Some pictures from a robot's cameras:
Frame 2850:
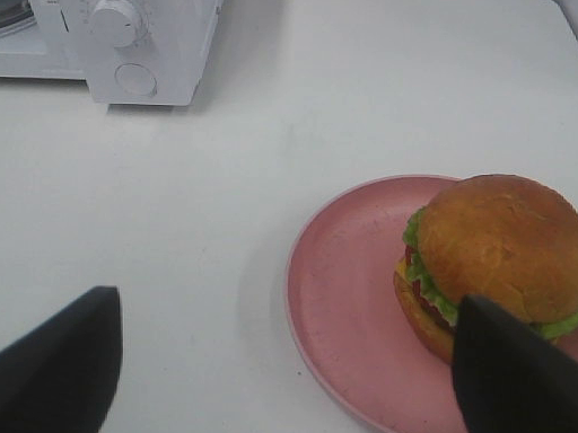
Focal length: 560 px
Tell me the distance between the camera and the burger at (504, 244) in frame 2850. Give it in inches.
11.7 in
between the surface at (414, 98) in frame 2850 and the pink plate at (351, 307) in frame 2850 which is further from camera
the surface at (414, 98) in frame 2850
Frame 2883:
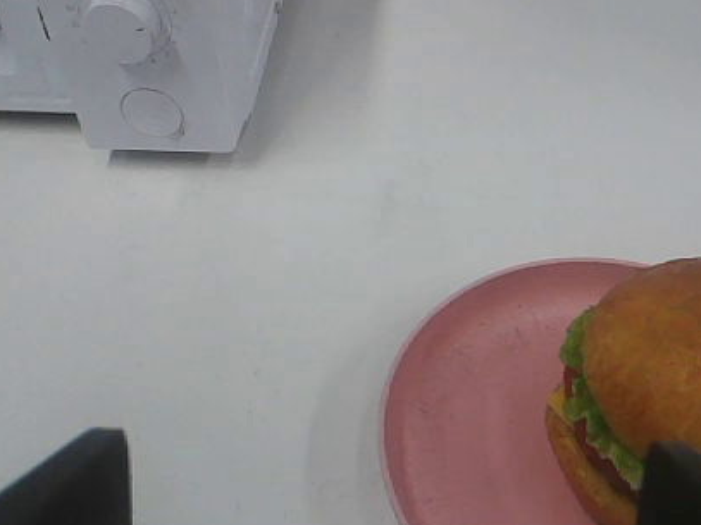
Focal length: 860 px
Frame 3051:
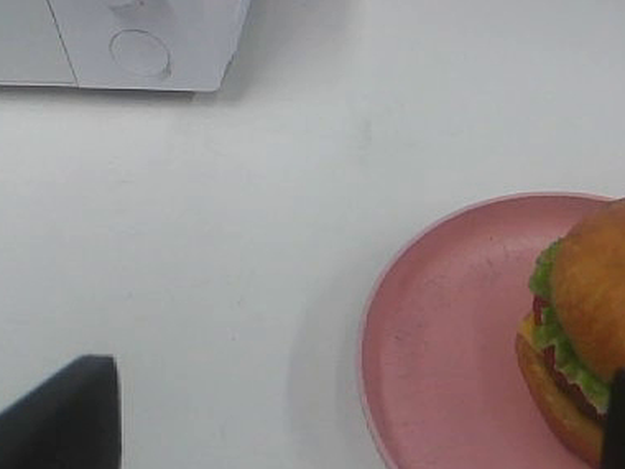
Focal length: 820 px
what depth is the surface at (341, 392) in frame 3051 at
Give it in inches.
15.8 in
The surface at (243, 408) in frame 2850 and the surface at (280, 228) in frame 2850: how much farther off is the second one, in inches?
3.4 in
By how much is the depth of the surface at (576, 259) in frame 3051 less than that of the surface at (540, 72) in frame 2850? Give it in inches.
9.2 in
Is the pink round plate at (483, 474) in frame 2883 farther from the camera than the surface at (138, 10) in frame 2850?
no
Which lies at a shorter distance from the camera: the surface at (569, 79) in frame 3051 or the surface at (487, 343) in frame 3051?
the surface at (487, 343) in frame 3051
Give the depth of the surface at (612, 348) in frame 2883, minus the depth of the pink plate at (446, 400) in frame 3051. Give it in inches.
-2.4 in
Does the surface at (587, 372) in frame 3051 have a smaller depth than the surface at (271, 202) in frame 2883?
yes
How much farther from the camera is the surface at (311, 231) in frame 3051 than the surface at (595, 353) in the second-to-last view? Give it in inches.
6.1 in
